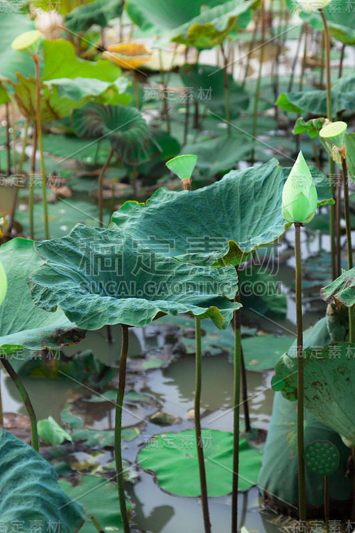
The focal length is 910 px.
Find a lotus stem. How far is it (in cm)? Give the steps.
Location: (300, 376)
Opposite edges: (297, 224), (302, 520)
Apparent size = √((302 - 297)² + (520 - 224)²) = 296 px
True size ≈ 45.7 cm
Depth = focal length × true size / apparent size = 910 × 45.7 / 296 = 140.5 cm
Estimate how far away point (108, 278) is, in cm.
133.7
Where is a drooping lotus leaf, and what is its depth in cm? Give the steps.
Location: (216, 215)
Opposite edges: (120, 227), (330, 191)
Apparent size = √((330 - 120)² + (227 - 191)²) = 213 px
True size ≈ 35.2 cm
Depth = focal length × true size / apparent size = 910 × 35.2 / 213 = 150.4 cm
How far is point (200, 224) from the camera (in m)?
1.520
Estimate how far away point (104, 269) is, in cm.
133.9
